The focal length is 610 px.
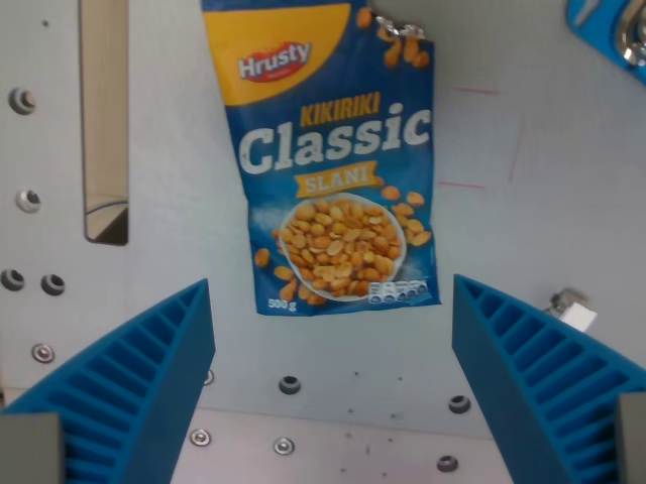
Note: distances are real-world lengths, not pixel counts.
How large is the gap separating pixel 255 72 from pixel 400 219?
0.131 m

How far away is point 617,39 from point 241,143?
0.816 ft

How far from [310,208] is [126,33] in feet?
0.536

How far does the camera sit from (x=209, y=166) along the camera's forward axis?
0.432 metres

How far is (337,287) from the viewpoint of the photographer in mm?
441

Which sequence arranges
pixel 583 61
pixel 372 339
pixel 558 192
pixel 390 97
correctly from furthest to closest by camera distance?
pixel 372 339
pixel 558 192
pixel 583 61
pixel 390 97

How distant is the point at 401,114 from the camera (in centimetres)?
37.6

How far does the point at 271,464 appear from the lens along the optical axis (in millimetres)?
528

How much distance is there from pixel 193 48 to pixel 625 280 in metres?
0.353

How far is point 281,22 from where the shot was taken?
0.365 meters

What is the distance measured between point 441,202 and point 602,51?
0.140 meters

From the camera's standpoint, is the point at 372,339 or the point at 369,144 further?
the point at 372,339

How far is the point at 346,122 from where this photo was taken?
382 mm

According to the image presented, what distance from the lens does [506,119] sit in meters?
0.418

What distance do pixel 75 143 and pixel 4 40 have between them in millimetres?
77

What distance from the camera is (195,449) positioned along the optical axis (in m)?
0.525

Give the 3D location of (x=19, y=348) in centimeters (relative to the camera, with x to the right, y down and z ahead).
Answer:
(-24.6, 8.0, 49.4)

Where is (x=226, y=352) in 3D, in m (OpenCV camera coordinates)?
(-0.080, 0.084, 0.490)

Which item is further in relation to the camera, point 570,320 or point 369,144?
point 570,320

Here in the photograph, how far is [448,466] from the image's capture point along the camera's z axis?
20.77 inches

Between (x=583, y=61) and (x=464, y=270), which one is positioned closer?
(x=583, y=61)

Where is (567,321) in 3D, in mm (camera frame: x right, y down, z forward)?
(178, 54, 453)

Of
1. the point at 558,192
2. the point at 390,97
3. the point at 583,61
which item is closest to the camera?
the point at 390,97
